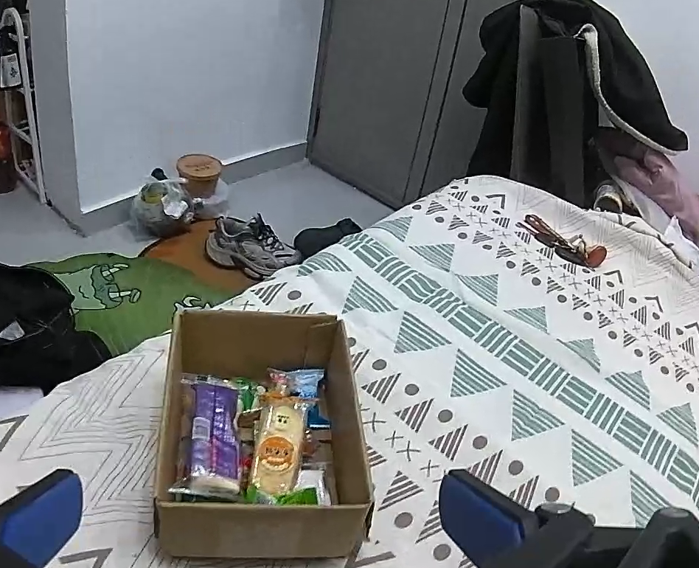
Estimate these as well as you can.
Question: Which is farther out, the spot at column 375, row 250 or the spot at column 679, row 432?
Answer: The spot at column 375, row 250.

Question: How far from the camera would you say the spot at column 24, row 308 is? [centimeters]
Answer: 94.4 centimeters.

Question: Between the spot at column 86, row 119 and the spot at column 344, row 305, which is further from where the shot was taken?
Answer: The spot at column 86, row 119.

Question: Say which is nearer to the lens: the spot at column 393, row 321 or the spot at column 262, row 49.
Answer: The spot at column 393, row 321.

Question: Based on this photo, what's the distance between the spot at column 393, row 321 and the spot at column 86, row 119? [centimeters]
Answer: 106.4 centimeters.

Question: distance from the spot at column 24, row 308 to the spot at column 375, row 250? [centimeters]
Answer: 70.0 centimeters.

